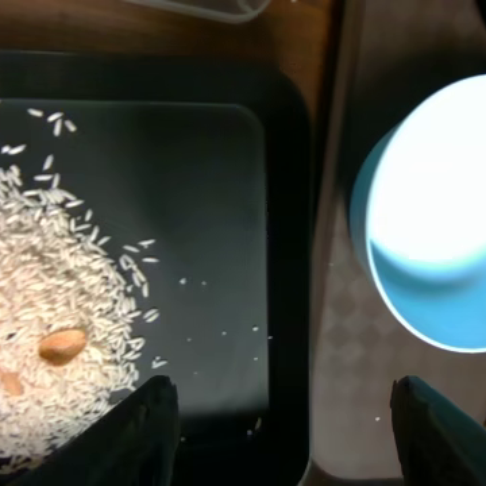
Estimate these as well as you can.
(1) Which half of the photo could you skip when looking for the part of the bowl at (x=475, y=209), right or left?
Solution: Left.
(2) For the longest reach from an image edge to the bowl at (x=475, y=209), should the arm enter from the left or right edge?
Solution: Left.
